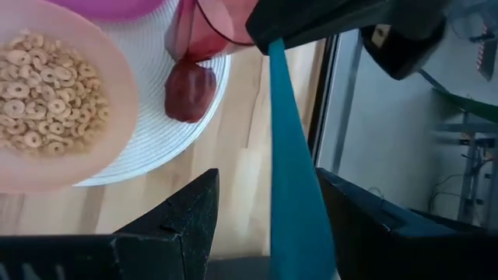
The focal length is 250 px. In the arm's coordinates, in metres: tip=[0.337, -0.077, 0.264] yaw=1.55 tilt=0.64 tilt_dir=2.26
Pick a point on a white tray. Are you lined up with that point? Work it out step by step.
White tray: pixel (163, 136)
Where the gripper would land if lowered straight down: (160, 159)
Error right in the image ≈ 0.003 m
Error up in the image ≈ 0.031 m
Image right, in the arm's axes = (cos(yaw), sin(yaw)) = (cos(1.55), sin(1.55)) = (0.021, 1.000)
Image up, in the arm's axes = (-sin(yaw), cos(yaw)) = (-1.000, 0.021)
Move = error right · image right + error up · image up = 0.003 · (0.021, 1.000) + 0.031 · (-1.000, 0.021) = (-0.031, 0.004) m
New position = tip + move = (0.337, -0.077) + (-0.031, 0.004) = (0.306, -0.073) m
Distance to move = √((-0.031)² + 0.004²) = 0.031 m
Lined up (within 0.02 m)? 0.031 ≥ 0.02, so no
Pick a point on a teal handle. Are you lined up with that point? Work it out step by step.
Teal handle: pixel (301, 250)
Where the gripper would land if lowered straight down: (160, 159)
Error right in the image ≈ -0.010 m (measured in the arm's xy plane; from this camera angle, the point appears right of the landing spot)
Error up in the image ≈ -0.016 m
Image right, in the arm's axes = (cos(yaw), sin(yaw)) = (cos(1.55), sin(1.55)) = (0.021, 1.000)
Image up, in the arm's axes = (-sin(yaw), cos(yaw)) = (-1.000, 0.021)
Move = error right · image right + error up · image up = -0.010 · (0.021, 1.000) + (-0.016) · (-1.000, 0.021) = (0.016, -0.010) m
New position = tip + move = (0.337, -0.077) + (0.016, -0.010) = (0.353, -0.087) m
Distance to move = √(0.016² + (-0.010)²) = 0.019 m
Lined up (within 0.02 m)? 0.019 < 0.02, so yes
